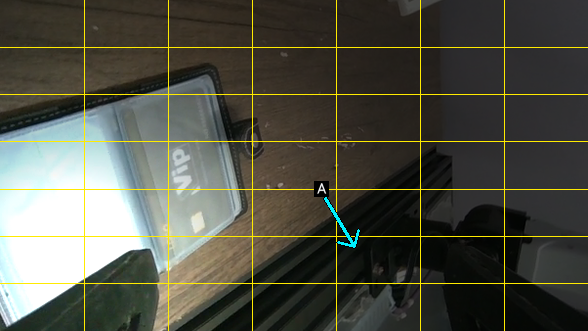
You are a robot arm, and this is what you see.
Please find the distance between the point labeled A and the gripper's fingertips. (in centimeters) 34.0 centimetres
